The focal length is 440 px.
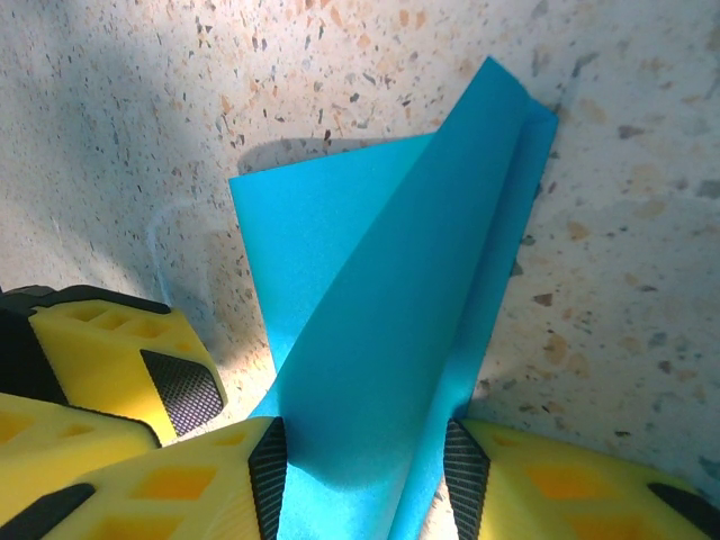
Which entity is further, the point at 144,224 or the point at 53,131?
the point at 53,131

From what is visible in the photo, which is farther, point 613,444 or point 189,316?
point 189,316

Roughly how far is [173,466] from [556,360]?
0.064 m

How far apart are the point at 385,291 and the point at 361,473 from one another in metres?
0.042

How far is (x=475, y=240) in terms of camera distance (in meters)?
0.068

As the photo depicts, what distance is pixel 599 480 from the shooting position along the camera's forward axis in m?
0.063

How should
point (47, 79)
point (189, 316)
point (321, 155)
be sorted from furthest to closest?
1. point (47, 79)
2. point (189, 316)
3. point (321, 155)

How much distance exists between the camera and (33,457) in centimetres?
8.3

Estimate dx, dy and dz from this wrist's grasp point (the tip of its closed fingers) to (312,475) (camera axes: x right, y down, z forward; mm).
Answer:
(-12, 9, 2)

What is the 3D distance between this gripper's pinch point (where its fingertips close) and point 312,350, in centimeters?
2.4

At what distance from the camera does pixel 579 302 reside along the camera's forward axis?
66 mm

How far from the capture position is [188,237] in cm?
14.7

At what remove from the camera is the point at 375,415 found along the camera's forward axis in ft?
0.279

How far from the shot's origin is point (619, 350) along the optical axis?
0.064m

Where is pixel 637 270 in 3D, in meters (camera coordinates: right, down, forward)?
(0.038, -0.001, 0.060)

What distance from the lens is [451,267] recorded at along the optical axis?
7.0cm

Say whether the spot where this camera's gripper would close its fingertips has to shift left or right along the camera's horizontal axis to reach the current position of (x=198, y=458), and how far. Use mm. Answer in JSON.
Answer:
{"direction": "left", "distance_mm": 28}

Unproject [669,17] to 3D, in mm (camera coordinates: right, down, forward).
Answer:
(35, -29, 49)

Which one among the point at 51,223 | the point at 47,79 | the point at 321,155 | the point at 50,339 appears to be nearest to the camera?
the point at 321,155

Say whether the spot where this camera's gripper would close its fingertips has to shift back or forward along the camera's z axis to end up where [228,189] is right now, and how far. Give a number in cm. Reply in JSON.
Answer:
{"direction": "forward", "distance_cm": 2.8}

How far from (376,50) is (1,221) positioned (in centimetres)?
44.2

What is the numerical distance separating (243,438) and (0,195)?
38.9 centimetres

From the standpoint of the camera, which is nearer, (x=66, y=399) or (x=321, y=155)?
(x=321, y=155)

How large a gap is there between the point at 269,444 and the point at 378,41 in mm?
74

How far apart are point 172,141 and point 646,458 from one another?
140mm

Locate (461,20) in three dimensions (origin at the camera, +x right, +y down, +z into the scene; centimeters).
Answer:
(1.5, -3.8, 6.5)

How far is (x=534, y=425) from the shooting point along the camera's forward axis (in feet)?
0.258
